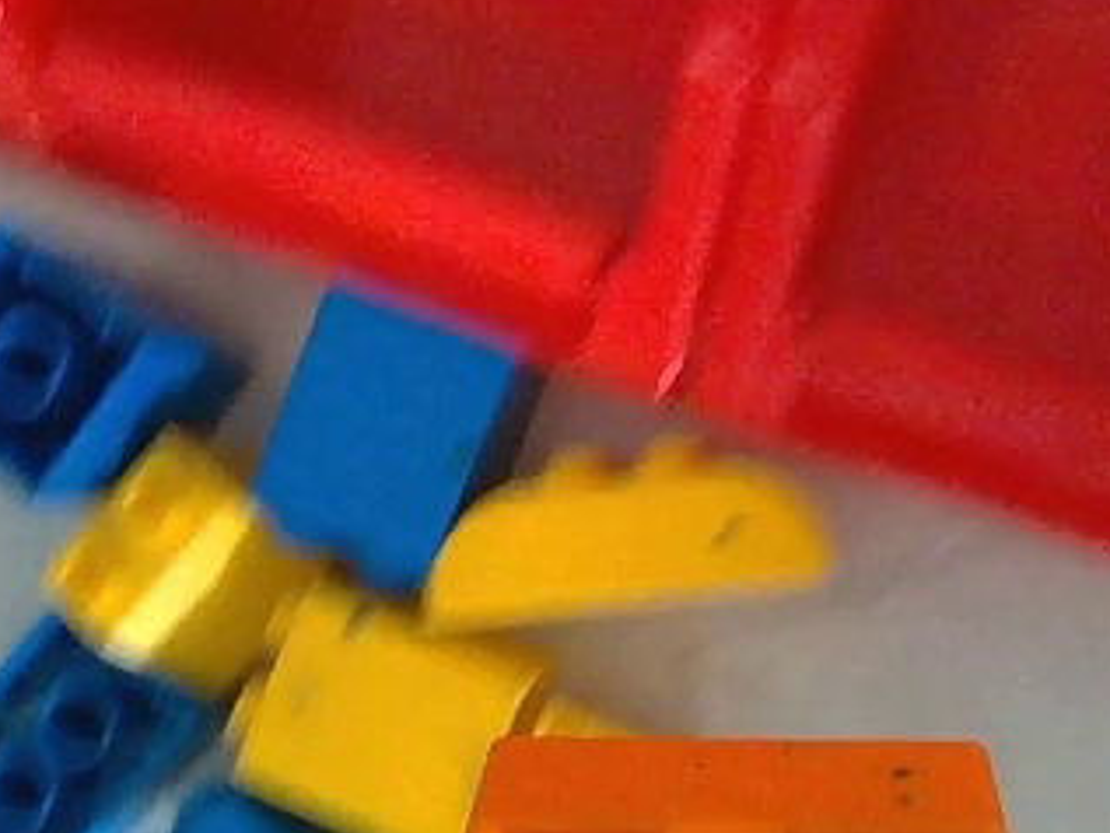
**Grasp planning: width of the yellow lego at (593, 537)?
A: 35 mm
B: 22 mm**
B: 22 mm

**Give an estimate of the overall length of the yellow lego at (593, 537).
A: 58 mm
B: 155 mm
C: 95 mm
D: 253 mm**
A: 58 mm

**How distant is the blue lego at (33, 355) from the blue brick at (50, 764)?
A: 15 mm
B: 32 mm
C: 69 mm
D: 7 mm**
C: 69 mm

